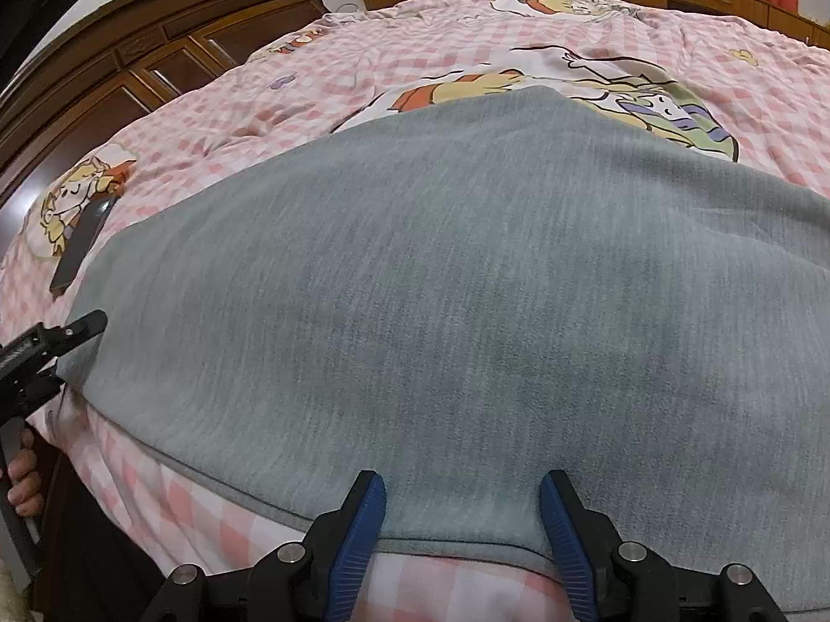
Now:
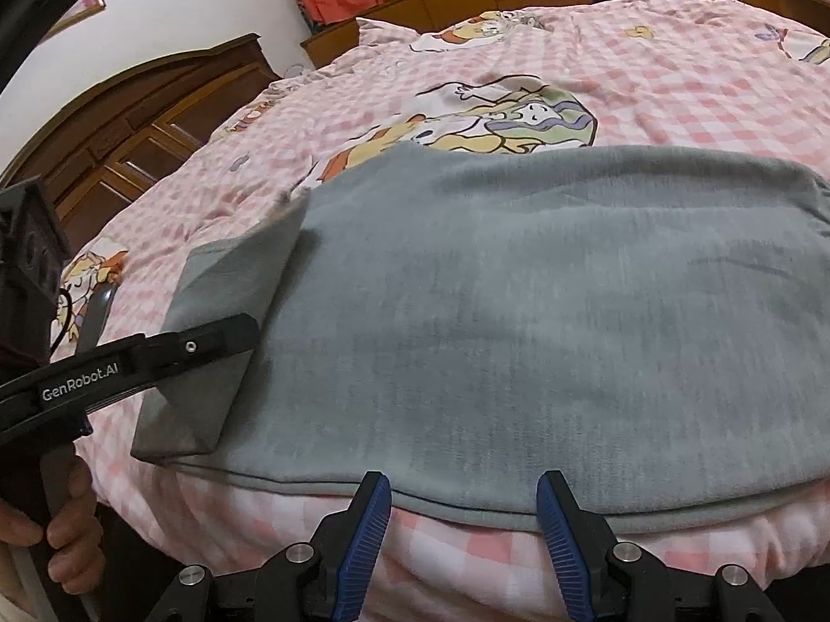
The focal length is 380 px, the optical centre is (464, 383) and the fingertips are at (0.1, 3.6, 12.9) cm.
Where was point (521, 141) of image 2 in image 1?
[668, 134]
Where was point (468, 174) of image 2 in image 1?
[645, 154]
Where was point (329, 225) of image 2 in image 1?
[437, 161]
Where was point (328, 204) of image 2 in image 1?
[432, 136]
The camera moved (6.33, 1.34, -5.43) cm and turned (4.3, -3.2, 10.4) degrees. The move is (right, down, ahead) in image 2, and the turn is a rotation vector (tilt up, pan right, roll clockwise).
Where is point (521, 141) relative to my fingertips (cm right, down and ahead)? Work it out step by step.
Same point in image 1: (668, 134)
Lens distortion: too large to triangulate
Depth by eye ≈ 22.8 cm
Right of the camera ≈ 4.0 cm
Down from the camera ≈ -17.2 cm
Offset = (right, down, depth) - fingertips = (4.0, -17.2, 22.8) - (0.1, 3.6, 12.9) = (3.9, -20.8, 9.9) cm
Would the fingertips close on that exact spot? no
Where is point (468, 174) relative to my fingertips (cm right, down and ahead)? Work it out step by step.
Same point in image 1: (645, 154)
Lens distortion: too large to triangulate
Depth by eye ≈ 18.3 cm
Right of the camera ≈ 0.2 cm
Down from the camera ≈ -11.3 cm
Offset = (right, down, depth) - fingertips = (0.2, -11.3, 18.3) - (0.1, 3.6, 12.9) = (0.1, -14.9, 5.4) cm
Would the fingertips close on that exact spot? no
